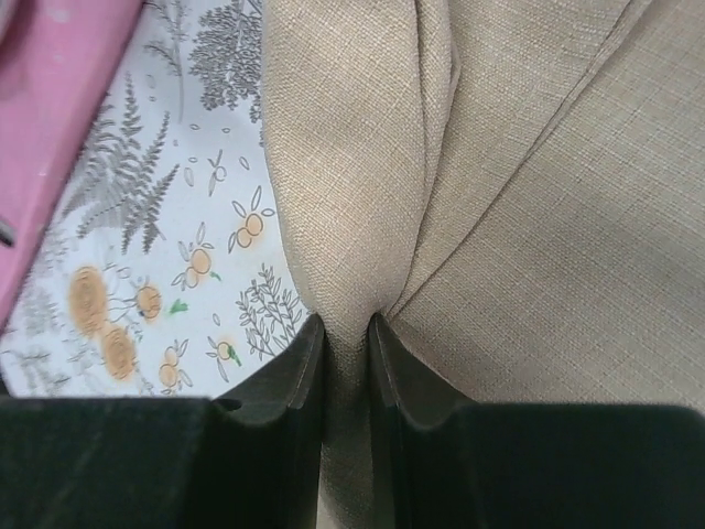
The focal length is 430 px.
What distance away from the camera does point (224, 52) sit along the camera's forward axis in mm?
194

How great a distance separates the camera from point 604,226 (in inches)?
4.78

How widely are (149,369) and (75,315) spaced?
74 millimetres

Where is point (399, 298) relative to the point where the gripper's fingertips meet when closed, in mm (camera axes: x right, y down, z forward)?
(17, -9, 0)

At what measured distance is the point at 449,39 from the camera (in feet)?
0.411

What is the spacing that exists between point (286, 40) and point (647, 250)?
116 millimetres

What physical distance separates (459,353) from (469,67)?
0.093 meters

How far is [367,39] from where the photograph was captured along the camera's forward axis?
12.1cm

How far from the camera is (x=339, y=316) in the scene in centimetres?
12.7

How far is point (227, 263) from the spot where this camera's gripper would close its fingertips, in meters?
0.074

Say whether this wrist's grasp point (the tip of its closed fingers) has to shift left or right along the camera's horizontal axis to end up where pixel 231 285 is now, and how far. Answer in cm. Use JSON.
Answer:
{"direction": "left", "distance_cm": 5.3}

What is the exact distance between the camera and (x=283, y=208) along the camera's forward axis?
0.131m

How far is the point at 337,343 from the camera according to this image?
0.128 metres

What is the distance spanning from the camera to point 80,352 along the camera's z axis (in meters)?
0.254

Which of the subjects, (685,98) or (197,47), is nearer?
(685,98)

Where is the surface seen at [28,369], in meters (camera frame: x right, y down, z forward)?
(-0.217, 0.067, 0.286)

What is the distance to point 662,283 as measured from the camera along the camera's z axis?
0.115 metres

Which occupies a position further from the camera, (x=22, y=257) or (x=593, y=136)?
(x=22, y=257)

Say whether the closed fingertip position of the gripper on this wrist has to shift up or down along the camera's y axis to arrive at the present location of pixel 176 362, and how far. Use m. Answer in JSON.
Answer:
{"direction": "down", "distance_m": 0.026}

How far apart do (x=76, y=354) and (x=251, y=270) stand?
149 mm

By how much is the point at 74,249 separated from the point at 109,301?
46 mm

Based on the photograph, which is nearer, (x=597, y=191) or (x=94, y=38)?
(x=597, y=191)

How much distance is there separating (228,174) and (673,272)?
167 mm

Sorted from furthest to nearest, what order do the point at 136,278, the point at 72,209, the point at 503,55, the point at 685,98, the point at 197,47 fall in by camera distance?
the point at 72,209 → the point at 136,278 → the point at 197,47 → the point at 503,55 → the point at 685,98

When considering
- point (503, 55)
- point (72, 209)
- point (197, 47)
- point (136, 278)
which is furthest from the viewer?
point (72, 209)

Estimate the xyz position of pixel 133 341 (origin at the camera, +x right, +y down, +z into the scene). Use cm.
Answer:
(-11.6, 3.8, 22.9)

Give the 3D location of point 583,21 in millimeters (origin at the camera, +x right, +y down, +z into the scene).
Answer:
(66, -71, 123)
